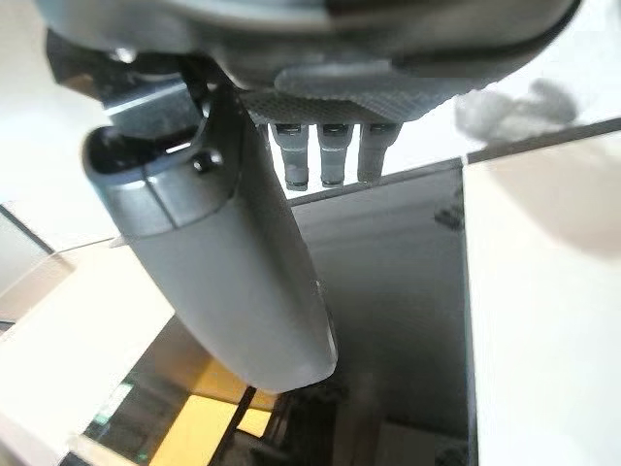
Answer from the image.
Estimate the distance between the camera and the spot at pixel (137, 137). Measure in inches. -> 2.4 inches
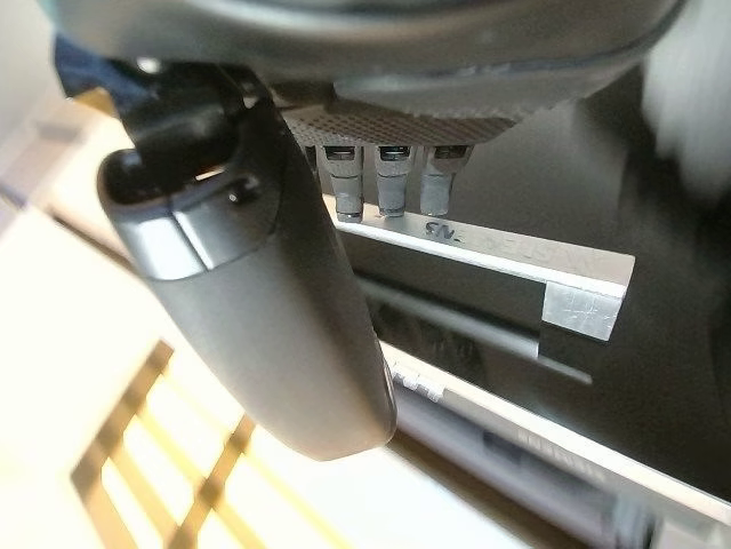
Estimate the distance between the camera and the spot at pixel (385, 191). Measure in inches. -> 6.7 inches
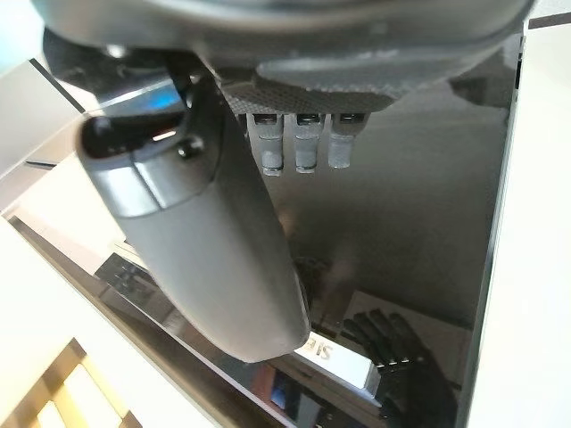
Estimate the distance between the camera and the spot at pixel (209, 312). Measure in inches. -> 3.1 inches
